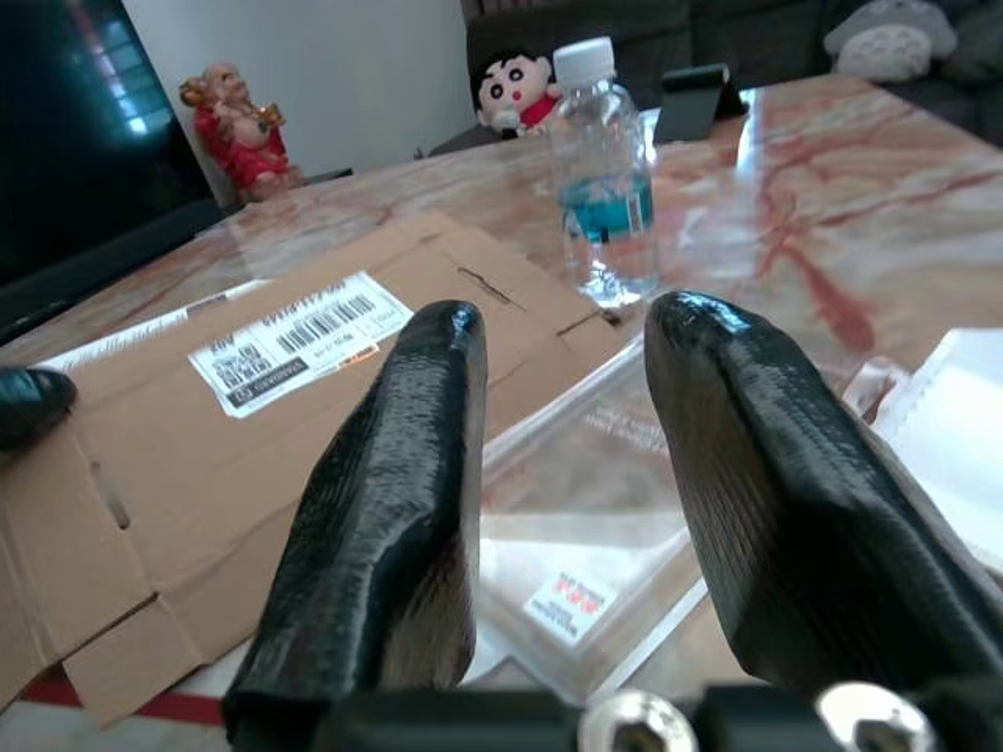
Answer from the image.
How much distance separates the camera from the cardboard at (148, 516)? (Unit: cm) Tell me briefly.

The cardboard at (148, 516) has a depth from the camera of 22 centimetres.

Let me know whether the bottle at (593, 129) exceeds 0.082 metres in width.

No.

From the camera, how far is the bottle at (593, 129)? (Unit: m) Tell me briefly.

Seen from the camera, the bottle at (593, 129) lies at a depth of 0.31 metres.

